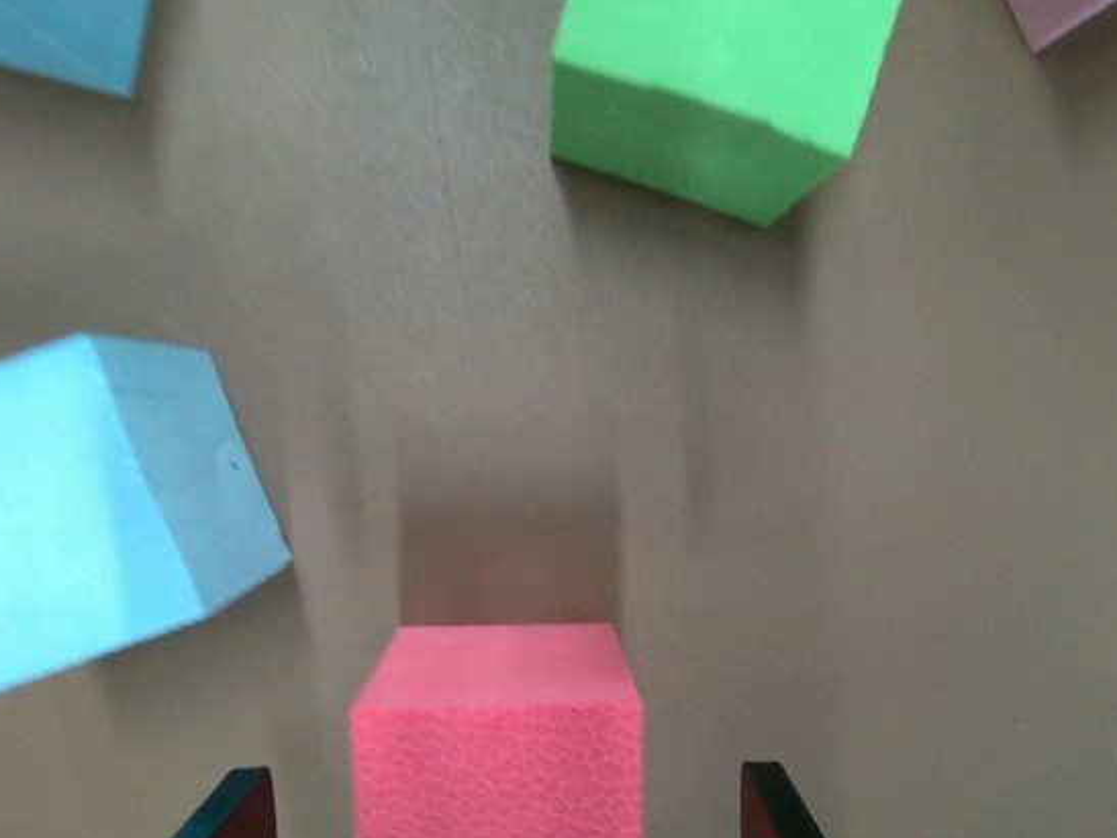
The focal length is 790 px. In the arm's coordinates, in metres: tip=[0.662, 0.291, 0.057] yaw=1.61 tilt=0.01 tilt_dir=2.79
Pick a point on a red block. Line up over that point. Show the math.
Red block: pixel (495, 794)
Where the gripper would land: (507, 777)
Offset right in the image ≈ -0.003 m
Offset up in the image ≈ -0.002 m
Image right, in the arm's axes = (cos(yaw), sin(yaw)) = (cos(1.61), sin(1.61)) = (-0.039, 0.999)
Image up, in the arm's axes = (-sin(yaw), cos(yaw)) = (-0.999, -0.039)
Move = offset right × image right + offset up × image up = -0.003 × (-0.039, 0.999) + (-0.002) × (-0.999, -0.039) = (0.002, -0.003) m
Target = tip + move = (0.662, 0.291) + (0.002, -0.003) = (0.664, 0.288) m
Length of the move = √(0.002² + (-0.003)²) = 0.004 m
Already lined up (within 0.02 m)? 0.004 < 0.02, so yes
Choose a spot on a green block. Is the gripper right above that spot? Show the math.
Green block: pixel (719, 88)
Where the gripper would land: (507, 777)
Offset right in the image ≈ 0.043 m
Offset up in the image ≈ 0.137 m
Image right, in the arm's axes = (cos(yaw), sin(yaw)) = (cos(1.61), sin(1.61)) = (-0.039, 0.999)
Image up, in the arm's axes = (-sin(yaw), cos(yaw)) = (-0.999, -0.039)
Move = offset right × image right + offset up × image up = 0.043 × (-0.039, 0.999) + 0.137 × (-0.999, -0.039) = (-0.139, 0.038) m
Target = tip + move = (0.662, 0.291) + (-0.139, 0.038) = (0.523, 0.329) m
Length of the move = √((-0.139)² + 0.038²) = 0.144 m
Lined up (within 0.02 m)? 0.144 ≥ 0.02, so no
